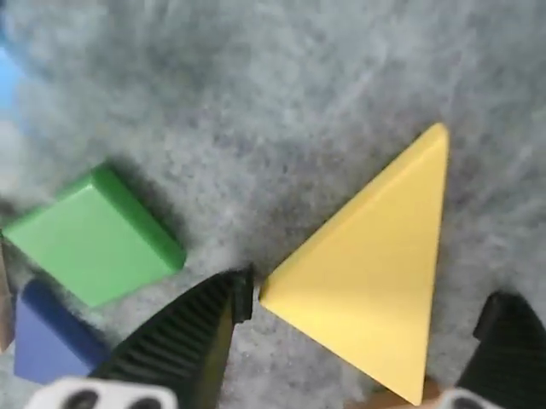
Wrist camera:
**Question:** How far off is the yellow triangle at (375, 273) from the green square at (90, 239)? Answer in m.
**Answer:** 0.080 meters

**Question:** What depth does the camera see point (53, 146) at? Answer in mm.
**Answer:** 101 millimeters

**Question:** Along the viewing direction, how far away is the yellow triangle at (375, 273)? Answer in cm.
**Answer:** 10.9 centimeters

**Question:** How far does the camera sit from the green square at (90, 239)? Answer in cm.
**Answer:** 10.8 centimeters

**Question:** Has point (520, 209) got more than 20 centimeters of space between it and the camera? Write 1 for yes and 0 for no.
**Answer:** 0

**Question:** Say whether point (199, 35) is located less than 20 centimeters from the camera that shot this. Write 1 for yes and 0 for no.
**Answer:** 1

